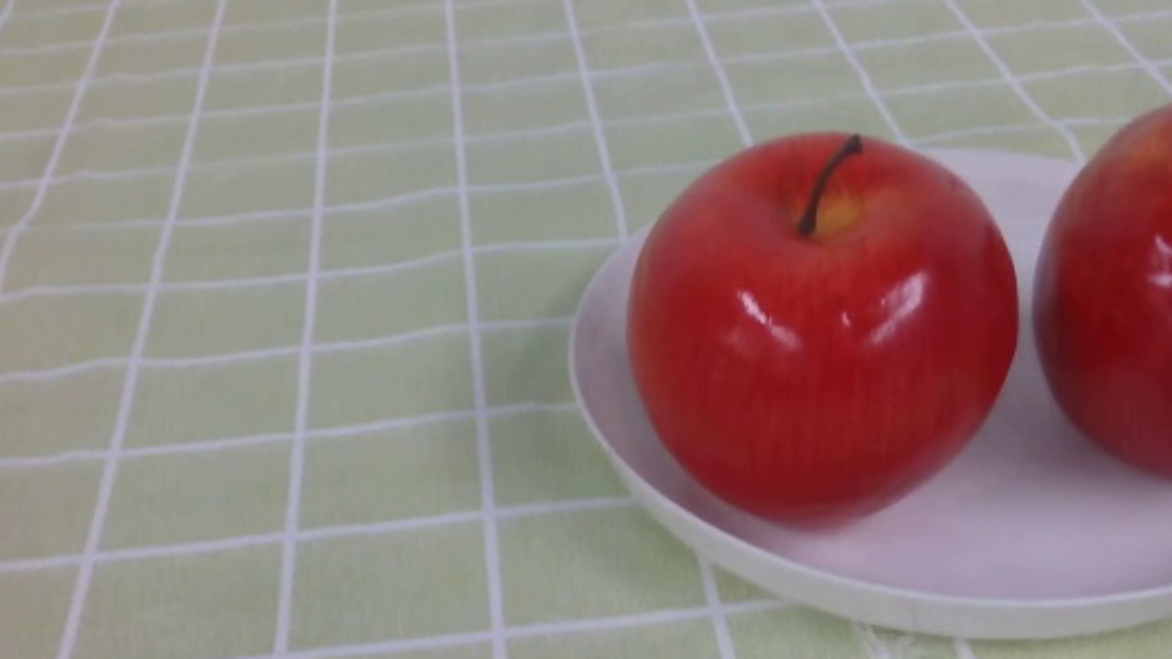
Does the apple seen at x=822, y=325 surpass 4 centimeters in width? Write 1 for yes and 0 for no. 1
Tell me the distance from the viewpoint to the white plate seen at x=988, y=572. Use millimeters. Approximately 297 millimeters.
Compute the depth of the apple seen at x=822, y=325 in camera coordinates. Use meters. Maybe 0.262 meters.
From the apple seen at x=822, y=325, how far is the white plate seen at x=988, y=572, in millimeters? I'd say 74 millimeters.
